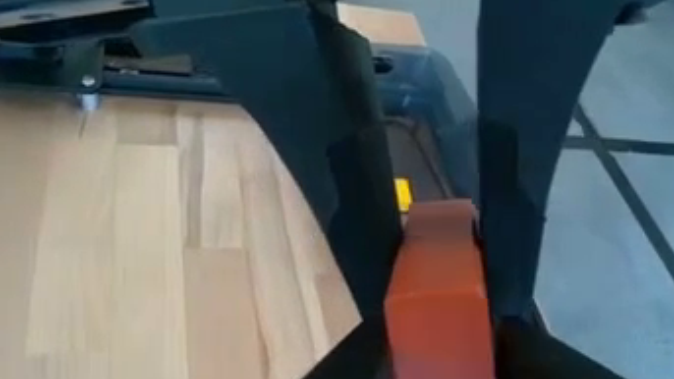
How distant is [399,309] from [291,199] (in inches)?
17.32

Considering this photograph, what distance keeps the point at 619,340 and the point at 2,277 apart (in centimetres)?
155.3

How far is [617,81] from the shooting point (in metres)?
2.509

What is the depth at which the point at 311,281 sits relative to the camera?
1.568 ft

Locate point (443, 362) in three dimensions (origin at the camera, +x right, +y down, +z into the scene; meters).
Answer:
(0.016, 0.027, 0.095)

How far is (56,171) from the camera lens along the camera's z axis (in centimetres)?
49.8

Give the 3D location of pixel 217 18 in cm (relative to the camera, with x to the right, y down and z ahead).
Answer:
(-1.9, -2.7, 10.5)

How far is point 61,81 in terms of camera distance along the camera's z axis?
53.4 centimetres

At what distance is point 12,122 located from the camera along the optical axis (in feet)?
1.713

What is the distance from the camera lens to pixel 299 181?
4.55 inches

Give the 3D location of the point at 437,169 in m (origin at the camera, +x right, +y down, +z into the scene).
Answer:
(0.095, -0.018, 0.595)

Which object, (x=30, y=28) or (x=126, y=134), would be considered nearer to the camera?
(x=30, y=28)

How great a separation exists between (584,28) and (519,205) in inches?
1.22

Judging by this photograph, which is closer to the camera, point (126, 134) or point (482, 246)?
point (482, 246)

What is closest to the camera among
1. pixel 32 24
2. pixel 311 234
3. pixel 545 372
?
pixel 545 372

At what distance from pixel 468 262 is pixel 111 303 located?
37.2 cm

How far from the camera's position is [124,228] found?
1.556ft

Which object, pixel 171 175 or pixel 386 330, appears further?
pixel 171 175

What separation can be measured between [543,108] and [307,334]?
1.194 feet

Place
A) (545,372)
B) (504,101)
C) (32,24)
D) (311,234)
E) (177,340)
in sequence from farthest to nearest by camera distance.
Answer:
1. (311,234)
2. (177,340)
3. (32,24)
4. (504,101)
5. (545,372)

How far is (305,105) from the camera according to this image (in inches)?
4.31

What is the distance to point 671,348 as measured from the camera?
161.2cm

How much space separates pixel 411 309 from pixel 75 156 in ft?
1.545
